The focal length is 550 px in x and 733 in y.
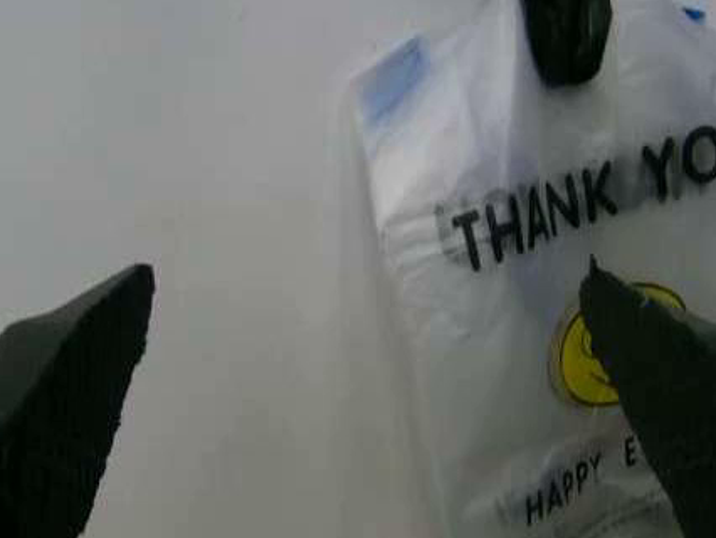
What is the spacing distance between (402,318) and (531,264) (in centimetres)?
9.1

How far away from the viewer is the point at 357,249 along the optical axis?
354 mm

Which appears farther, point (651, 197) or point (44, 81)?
point (651, 197)

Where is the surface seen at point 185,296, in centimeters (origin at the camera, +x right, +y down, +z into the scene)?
(-10.7, 1.3, 33.2)

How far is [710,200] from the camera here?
1.295 feet

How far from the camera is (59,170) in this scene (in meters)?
0.31

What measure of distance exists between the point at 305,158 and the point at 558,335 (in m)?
0.19

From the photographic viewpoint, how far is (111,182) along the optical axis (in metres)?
0.32

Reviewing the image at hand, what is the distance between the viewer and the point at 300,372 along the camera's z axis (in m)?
0.35

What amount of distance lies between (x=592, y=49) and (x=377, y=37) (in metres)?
0.15

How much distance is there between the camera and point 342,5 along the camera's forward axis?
0.34 metres

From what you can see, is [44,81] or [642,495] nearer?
[44,81]

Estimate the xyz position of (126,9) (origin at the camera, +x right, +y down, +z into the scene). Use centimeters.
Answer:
(-13.7, -11.5, 31.6)

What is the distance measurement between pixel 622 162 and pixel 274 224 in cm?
23.9

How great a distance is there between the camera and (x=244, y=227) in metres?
0.34

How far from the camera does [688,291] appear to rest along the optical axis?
0.40 m

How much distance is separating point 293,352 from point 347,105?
4.84 inches

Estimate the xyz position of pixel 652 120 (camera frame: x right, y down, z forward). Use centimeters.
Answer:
(20.1, -7.6, 38.8)

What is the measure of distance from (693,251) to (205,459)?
1.145 ft

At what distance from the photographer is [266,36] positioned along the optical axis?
0.34m
